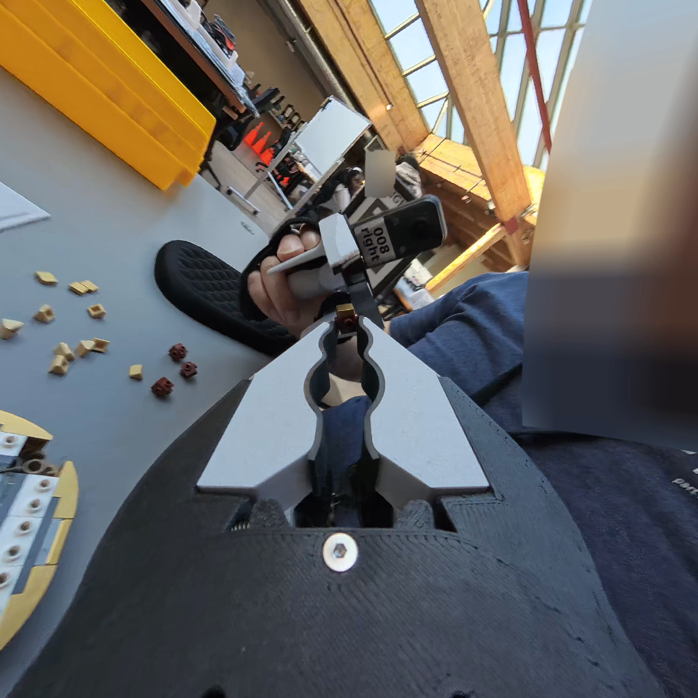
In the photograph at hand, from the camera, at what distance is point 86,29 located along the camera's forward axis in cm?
30.1

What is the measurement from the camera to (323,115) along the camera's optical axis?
2957 mm

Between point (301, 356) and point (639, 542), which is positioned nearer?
point (301, 356)

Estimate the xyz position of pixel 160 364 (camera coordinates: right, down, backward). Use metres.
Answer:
(-0.144, 0.012, -0.225)

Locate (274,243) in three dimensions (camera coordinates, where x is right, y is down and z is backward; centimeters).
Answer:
(-5.9, -8.3, -23.1)

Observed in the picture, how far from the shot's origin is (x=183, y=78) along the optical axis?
4.266 ft

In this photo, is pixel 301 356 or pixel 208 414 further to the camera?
pixel 301 356

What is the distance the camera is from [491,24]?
4671mm

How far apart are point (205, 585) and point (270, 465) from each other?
0.03 metres

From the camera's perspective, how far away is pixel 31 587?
0.333 ft

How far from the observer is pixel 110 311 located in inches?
8.66

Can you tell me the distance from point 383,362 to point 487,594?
67mm

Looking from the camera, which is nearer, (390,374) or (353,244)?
(390,374)

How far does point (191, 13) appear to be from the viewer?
137.2 cm

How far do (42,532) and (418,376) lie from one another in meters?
0.15

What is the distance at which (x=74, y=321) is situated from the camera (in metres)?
0.19

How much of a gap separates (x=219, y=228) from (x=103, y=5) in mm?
317
